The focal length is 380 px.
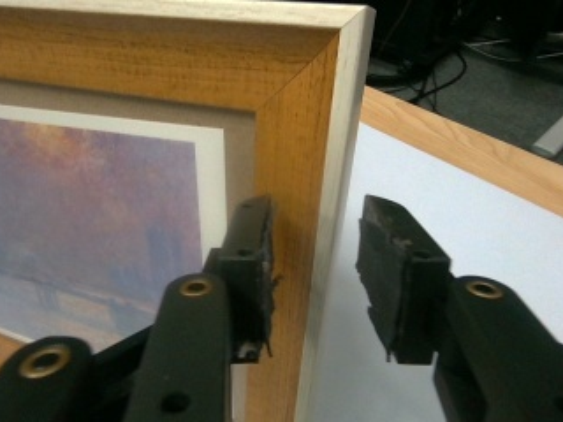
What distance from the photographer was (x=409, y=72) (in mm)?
1523

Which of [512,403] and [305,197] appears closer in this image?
[512,403]

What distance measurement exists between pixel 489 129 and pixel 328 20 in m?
1.423

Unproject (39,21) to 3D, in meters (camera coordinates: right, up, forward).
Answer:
(-0.076, 0.059, 0.118)

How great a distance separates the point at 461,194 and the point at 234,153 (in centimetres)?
25.0

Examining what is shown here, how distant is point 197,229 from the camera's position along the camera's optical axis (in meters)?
0.130

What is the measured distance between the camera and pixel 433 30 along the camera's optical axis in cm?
143.2

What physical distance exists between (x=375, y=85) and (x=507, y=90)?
1.595 ft

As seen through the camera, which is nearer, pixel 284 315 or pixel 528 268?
pixel 284 315

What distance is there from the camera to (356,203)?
0.982 ft

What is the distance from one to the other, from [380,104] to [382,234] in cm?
36.3

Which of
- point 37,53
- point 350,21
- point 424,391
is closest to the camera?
point 350,21

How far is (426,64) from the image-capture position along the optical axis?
58.55 inches

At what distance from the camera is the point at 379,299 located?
0.087m

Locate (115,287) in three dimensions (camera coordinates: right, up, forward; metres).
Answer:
(-0.074, -0.034, 0.169)

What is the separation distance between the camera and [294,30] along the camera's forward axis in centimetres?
7.8

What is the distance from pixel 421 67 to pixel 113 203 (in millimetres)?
1601

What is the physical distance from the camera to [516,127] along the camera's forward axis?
1287 millimetres

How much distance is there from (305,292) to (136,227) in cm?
7.8

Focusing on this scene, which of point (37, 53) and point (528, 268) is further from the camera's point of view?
point (528, 268)

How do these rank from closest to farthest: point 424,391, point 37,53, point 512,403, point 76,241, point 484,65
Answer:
point 512,403, point 37,53, point 76,241, point 424,391, point 484,65

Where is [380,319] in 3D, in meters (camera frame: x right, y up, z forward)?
(0.022, -0.024, 0.086)

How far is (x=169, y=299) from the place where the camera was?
64 millimetres
